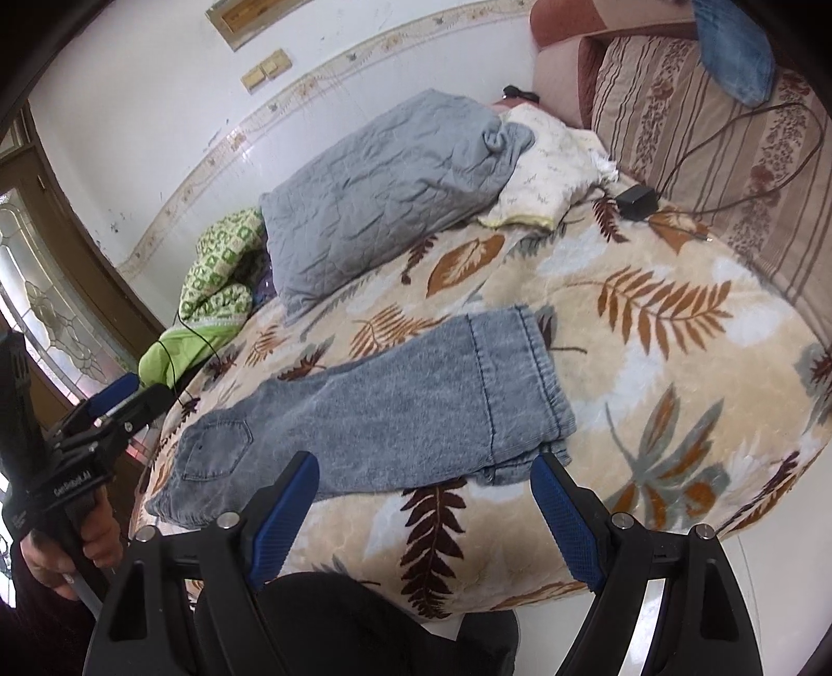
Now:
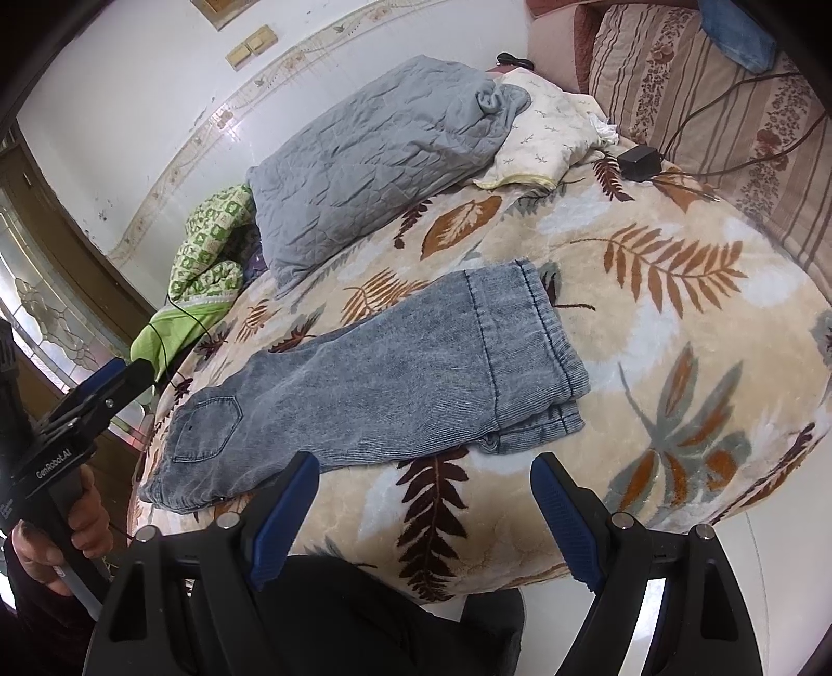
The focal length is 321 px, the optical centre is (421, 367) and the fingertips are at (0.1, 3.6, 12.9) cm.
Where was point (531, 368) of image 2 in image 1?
[525, 409]
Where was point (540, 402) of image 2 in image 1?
[530, 441]
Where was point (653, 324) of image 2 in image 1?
[640, 366]
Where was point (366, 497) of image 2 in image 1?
[373, 521]
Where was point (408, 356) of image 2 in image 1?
[414, 394]
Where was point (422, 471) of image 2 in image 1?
[424, 499]
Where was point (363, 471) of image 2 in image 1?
[370, 497]
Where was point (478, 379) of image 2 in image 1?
[477, 418]
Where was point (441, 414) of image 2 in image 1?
[443, 448]
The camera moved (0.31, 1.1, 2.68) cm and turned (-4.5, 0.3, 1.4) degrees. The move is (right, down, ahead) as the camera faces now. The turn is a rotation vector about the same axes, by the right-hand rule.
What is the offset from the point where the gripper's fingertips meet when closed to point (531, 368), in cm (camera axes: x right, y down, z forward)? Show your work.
Same point in image 1: (525, 409)
Lens distortion: too large to triangulate
Estimated depth ~ 22.5 cm
Right of the camera ~ 8.0 cm
Down from the camera ~ 0.1 cm
Offset = (right, down, depth) - fingertips = (8.0, 0.1, 22.5) - (0.1, 3.6, 12.9) = (7.9, -3.5, 9.6) cm
Is that point where the fingertips would close? no
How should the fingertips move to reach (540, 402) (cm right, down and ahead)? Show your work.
Same point in image 1: (530, 441)
Lens distortion: too large to triangulate
Estimated depth ~ 18.8 cm
Right of the camera ~ 7.3 cm
Down from the camera ~ 2.2 cm
Offset = (right, down, depth) - fingertips = (7.3, 2.2, 18.8) - (0.1, 3.6, 12.9) = (7.2, -1.4, 5.9) cm
Is that point where the fingertips would close? no
